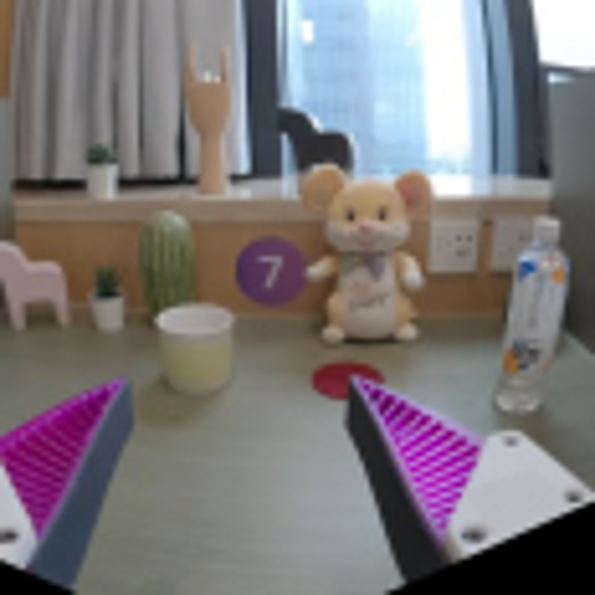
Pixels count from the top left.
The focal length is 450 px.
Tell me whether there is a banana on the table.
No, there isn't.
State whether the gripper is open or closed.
The gripper is open.
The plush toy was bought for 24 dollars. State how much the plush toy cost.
The plush toy cost 24 dollars.
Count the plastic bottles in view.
One bottle.
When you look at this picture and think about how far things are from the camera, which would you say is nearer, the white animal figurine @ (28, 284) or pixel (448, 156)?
white animal figurine @ (28, 284)
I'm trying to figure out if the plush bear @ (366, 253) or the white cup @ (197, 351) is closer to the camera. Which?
white cup
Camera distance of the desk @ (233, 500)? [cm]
35.8
